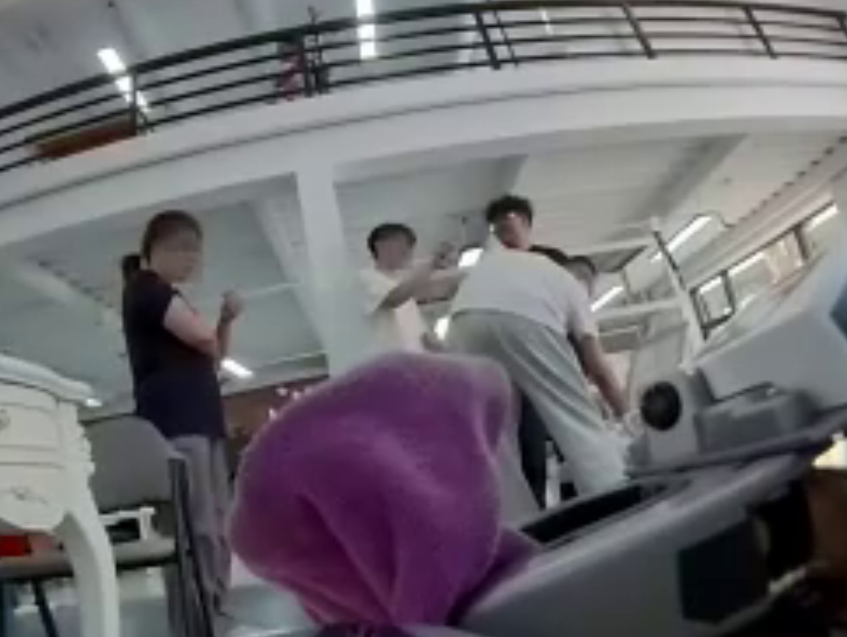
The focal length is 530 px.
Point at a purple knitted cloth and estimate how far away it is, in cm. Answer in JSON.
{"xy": [372, 484], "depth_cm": 10.4}
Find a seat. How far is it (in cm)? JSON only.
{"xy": [138, 477], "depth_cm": 139.6}
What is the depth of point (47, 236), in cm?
316.6
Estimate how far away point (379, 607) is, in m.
0.106
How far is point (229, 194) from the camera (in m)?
3.191
